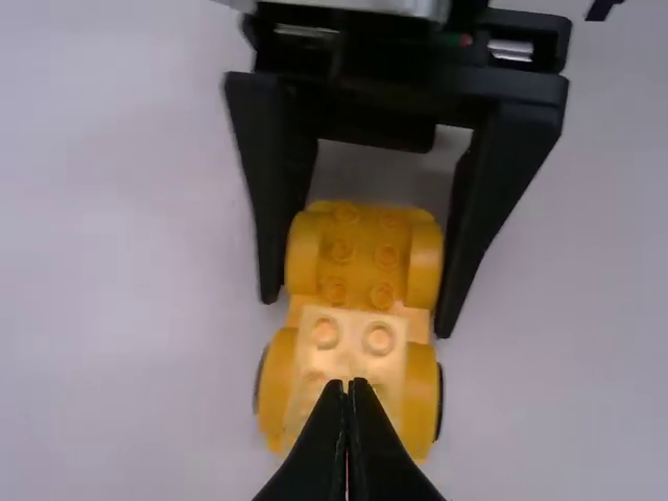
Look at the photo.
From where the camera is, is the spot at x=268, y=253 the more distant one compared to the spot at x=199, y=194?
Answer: no
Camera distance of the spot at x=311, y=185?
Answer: 19.2 centimeters
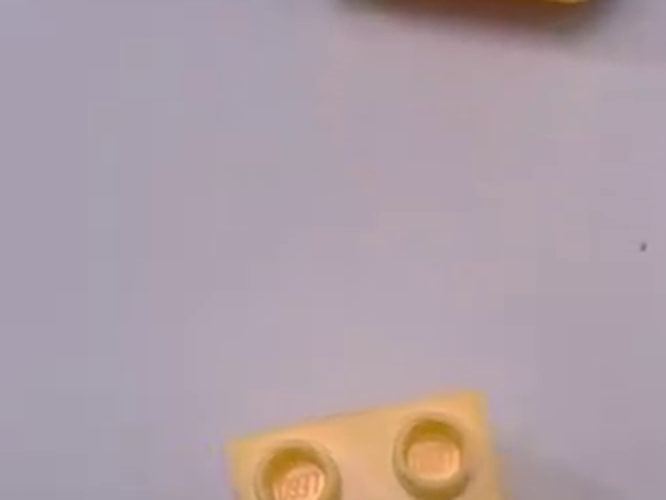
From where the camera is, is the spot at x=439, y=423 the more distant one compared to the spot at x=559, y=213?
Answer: no
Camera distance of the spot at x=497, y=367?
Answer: 11.6 centimeters
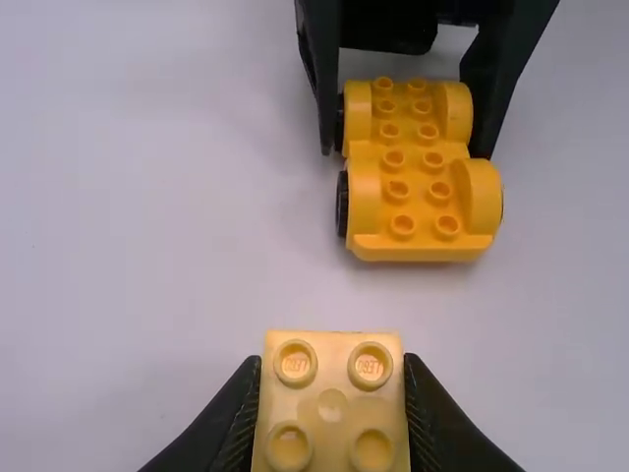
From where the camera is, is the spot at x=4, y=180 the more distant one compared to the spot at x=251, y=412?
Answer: yes
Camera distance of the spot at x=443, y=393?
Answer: 7.2 centimeters
